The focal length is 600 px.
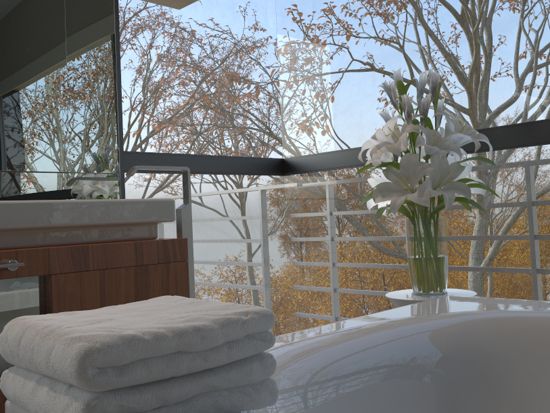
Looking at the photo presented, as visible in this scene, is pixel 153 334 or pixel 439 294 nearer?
pixel 153 334

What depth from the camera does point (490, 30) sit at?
1429 cm

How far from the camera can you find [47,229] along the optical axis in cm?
195

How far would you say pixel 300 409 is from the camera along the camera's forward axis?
106 cm

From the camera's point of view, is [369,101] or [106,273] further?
[369,101]

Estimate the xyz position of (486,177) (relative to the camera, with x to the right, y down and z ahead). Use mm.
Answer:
(5059, -688, 14279)

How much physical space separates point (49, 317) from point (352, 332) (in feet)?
2.24

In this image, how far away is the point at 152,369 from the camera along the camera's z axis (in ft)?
2.46

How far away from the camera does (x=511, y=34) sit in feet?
14.0

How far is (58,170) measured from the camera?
234cm

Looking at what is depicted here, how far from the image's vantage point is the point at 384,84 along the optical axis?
2117mm

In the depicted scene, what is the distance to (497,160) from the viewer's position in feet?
52.1

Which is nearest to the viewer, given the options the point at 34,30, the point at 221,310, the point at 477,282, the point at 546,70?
the point at 221,310

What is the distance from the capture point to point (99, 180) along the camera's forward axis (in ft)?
8.11

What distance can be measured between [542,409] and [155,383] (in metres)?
0.98

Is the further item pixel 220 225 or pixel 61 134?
pixel 220 225

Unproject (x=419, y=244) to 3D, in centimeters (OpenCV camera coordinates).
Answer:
(48, 13, 202)

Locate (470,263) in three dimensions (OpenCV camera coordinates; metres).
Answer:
(4.86, 1.40, 14.92)

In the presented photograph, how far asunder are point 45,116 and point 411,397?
5.64 ft

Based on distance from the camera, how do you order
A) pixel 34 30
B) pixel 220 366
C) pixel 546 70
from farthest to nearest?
pixel 546 70 > pixel 34 30 > pixel 220 366

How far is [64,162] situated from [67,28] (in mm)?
543

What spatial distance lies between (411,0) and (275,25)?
307 inches

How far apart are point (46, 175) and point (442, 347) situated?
163 centimetres
